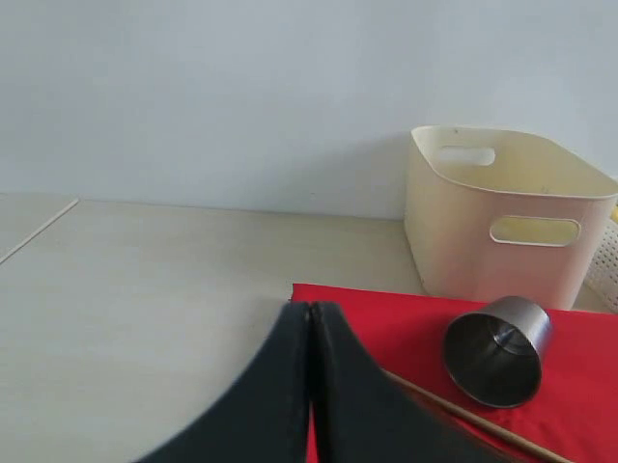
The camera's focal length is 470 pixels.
**Question:** Would a ruler show the steel cup at column 497, row 347 as wider than 10 centimetres?
**Answer:** No.

